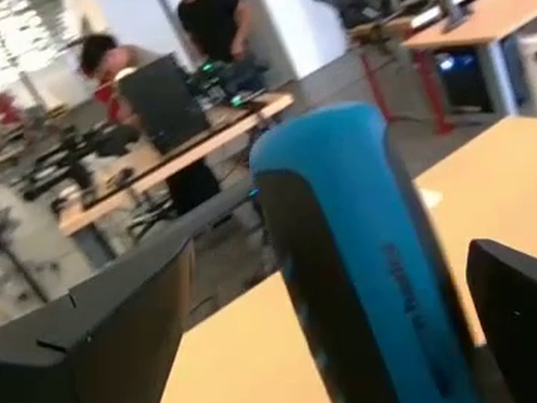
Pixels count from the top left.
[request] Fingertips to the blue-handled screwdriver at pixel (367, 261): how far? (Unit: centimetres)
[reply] 2.6 cm.
